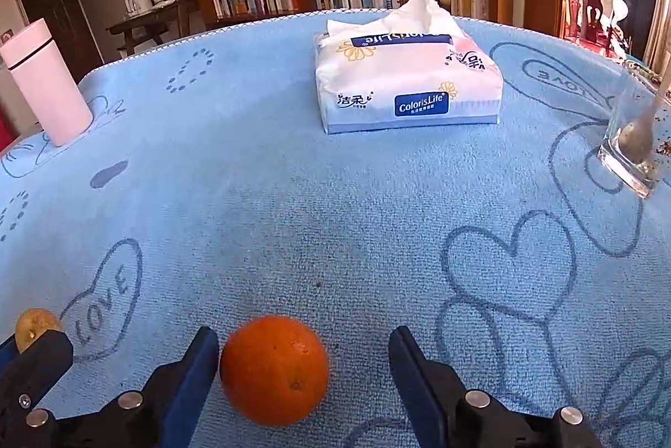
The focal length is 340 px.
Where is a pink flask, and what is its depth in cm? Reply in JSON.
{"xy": [48, 90], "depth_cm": 27.7}
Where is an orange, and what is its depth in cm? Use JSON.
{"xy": [275, 369], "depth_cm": 10.3}
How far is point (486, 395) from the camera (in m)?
0.070
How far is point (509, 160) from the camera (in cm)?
17.5
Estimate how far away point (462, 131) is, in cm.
19.8
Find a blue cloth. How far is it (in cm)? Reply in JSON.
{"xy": [305, 217], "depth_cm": 17.5}
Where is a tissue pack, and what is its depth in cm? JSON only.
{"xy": [407, 74], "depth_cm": 18.5}
